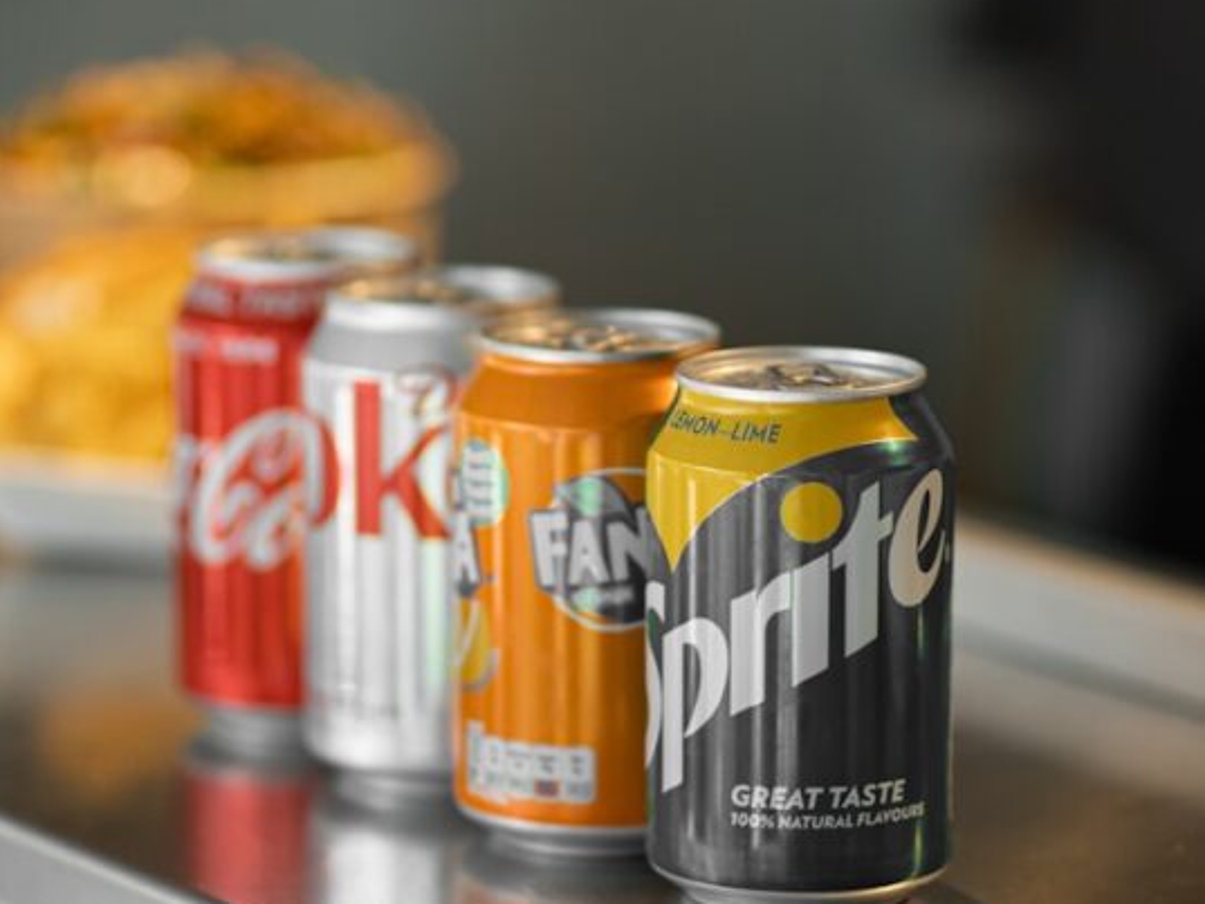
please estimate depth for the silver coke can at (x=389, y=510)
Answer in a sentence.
Along the camera's viewing axis, the silver coke can at (x=389, y=510) is 113.5cm out.
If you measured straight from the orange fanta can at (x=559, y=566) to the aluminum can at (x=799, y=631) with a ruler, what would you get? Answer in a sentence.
The estimated distance from the aluminum can at (x=799, y=631) to the orange fanta can at (x=559, y=566) is 7.2cm.
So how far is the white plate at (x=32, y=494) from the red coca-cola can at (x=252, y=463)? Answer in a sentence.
The red coca-cola can at (x=252, y=463) lies at a distance from the white plate at (x=32, y=494) of about 22.5cm.
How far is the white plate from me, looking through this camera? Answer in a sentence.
The white plate has a depth from the camera of 139.5cm.
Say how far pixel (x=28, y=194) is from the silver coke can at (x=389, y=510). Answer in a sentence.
The actual distance between pixel (x=28, y=194) and the silver coke can at (x=389, y=510) is close to 45.3cm.
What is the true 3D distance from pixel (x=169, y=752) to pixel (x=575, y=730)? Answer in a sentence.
The 3D distance between pixel (x=169, y=752) and pixel (x=575, y=730) comes to 15.9cm.
